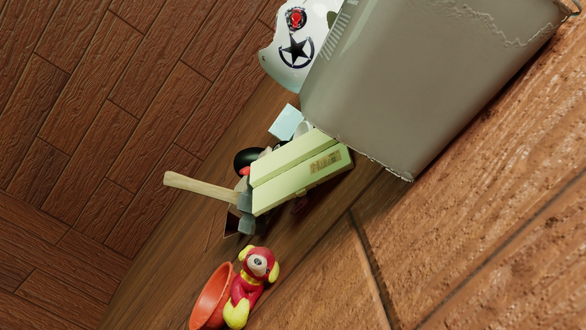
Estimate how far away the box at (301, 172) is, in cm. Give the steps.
Endpoints: (252, 200), (347, 147)
Physical size ~ 18.4 cm
Size in pixels = sqrt((347 - 252)**2 + (200 - 147)**2) = 109 px
Focal length ~ 420 px
Depth = focal length * physical size / size in pixels = 420 * 18.4 / 109 = 70.9 cm
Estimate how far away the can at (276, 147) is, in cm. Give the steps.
Endpoints: (281, 140), (303, 203)
Physical size ~ 12.4 cm
Size in pixels = sqrt((303 - 281)**2 + (203 - 140)**2) = 67 px
Depth = focal length * physical size / size in pixels = 420 * 12.4 / 67 = 77.7 cm
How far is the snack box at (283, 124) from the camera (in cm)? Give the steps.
Endpoints: (297, 109), (277, 138)
Physical size ~ 8.1 cm
Size in pixels = sqrt((297 - 277)**2 + (138 - 109)**2) = 35 px
Depth = focal length * physical size / size in pixels = 420 * 8.1 / 35 = 97.2 cm
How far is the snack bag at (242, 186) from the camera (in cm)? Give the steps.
Endpoints: (253, 147), (245, 234)
Physical size ~ 19.4 cm
Size in pixels = sqrt((253 - 245)**2 + (234 - 147)**2) = 87 px
Depth = focal length * physical size / size in pixels = 420 * 19.4 / 87 = 93.7 cm
